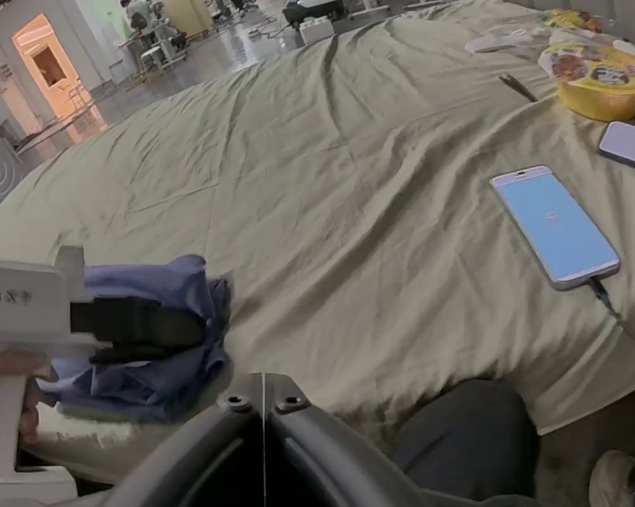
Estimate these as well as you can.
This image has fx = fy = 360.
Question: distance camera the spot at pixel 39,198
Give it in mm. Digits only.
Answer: 816

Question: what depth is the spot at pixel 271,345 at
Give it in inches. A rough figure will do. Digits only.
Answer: 12

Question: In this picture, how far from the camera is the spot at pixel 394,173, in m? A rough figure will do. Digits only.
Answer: 0.42

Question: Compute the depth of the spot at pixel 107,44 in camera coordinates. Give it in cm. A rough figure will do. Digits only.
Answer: 545

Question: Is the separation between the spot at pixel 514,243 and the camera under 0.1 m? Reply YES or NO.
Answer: NO

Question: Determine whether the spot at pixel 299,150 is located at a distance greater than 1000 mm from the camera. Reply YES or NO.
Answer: NO

